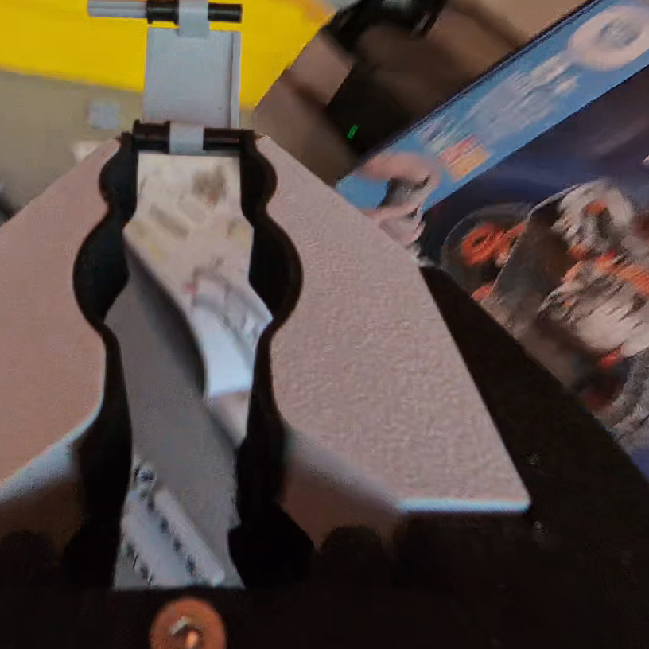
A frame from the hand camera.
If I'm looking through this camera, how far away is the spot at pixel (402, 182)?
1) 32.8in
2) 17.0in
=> 2)
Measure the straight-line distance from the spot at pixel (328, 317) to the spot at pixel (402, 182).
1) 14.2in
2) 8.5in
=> 1)
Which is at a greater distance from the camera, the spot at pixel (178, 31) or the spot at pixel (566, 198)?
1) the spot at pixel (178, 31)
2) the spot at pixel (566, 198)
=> 2)
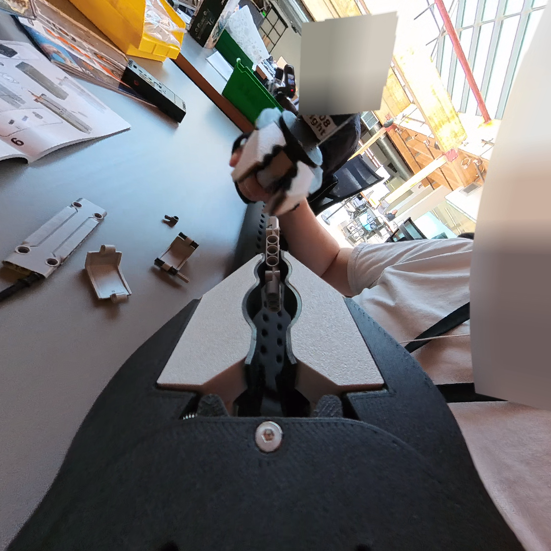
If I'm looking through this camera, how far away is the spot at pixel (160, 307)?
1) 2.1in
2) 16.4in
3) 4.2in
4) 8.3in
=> 4)
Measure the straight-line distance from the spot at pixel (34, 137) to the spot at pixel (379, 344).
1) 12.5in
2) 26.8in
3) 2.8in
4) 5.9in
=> 1)
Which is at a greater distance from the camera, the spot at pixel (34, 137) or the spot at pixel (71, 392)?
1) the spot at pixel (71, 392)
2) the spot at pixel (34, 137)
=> 2)
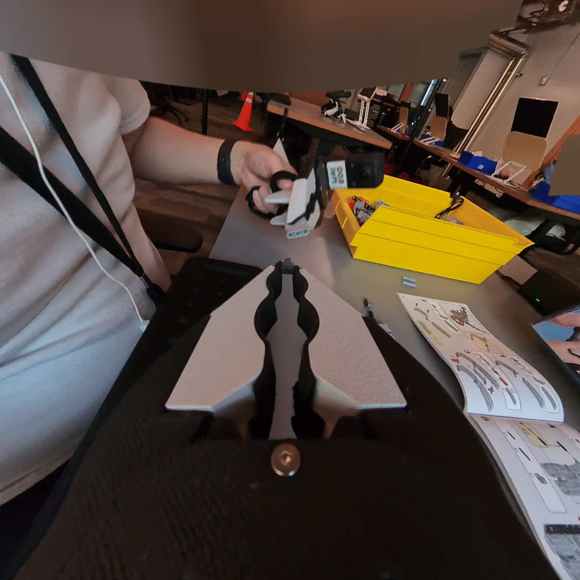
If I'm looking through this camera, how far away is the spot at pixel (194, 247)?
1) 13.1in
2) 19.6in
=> 2)
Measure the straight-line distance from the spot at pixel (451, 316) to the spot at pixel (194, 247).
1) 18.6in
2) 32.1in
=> 1)
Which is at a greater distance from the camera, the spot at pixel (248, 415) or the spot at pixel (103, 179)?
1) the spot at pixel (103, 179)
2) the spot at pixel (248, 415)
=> 1)
